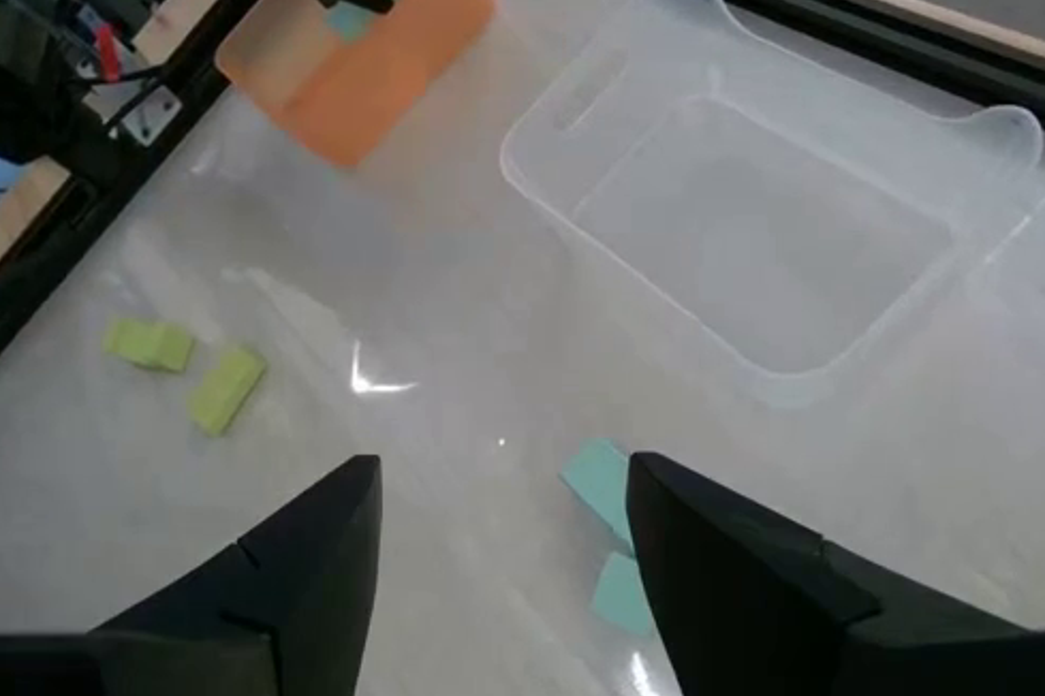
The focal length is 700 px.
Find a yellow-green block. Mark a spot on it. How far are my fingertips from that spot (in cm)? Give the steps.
Where the fingertips would meet: pixel (520, 495), depth ≈ 10.9 cm
Yellow-green block: pixel (219, 396), depth ≈ 48.5 cm
Ahead = object depth - fingertip depth = 48.5 - 10.9 = 37.6 cm
Right of the fingertips ≈ -17.4 cm
Down from the fingertips ≈ -0.5 cm
Total distance = sqrt(ahead^2 + right^2 + down^2) = sqrt(37.6^2 + (-17.4)^2 + (-0.5)^2) = 41.4 cm
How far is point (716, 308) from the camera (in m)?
0.37
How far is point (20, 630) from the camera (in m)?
0.52
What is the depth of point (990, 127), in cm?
33.7
